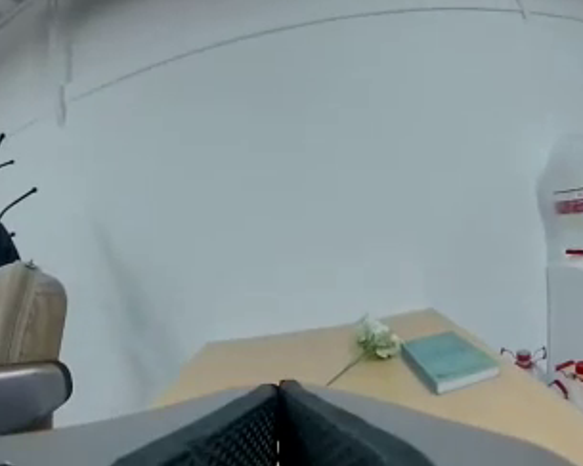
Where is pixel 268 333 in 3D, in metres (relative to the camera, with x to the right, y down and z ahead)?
(-0.105, 0.472, 1.319)

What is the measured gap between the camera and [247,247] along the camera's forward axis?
1324 millimetres

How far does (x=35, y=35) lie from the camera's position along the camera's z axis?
1.459 metres

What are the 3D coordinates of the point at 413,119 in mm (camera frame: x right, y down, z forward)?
(566, -523, 1254)

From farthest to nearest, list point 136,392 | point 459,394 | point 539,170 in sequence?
point 136,392 → point 539,170 → point 459,394

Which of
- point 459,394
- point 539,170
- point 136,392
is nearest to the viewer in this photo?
point 459,394

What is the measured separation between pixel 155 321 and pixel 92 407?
0.882 meters

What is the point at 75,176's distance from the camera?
1.421m

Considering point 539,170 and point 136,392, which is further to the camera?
point 136,392

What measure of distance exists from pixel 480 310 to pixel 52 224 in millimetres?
2378

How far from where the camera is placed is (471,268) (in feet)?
4.040

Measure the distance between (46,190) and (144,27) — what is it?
1.144m

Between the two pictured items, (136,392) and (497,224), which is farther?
(136,392)

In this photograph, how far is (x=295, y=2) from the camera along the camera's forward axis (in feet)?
4.264

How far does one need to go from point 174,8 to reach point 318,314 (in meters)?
1.837

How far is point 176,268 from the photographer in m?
1.360

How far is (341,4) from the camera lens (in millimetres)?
1280

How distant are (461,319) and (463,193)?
58.1cm

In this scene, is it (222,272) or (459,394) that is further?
(222,272)

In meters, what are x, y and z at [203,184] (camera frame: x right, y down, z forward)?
(-0.418, -0.235, 1.343)

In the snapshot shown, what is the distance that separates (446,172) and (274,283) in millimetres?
935

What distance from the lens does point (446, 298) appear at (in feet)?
4.074

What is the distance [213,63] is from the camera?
1338 millimetres
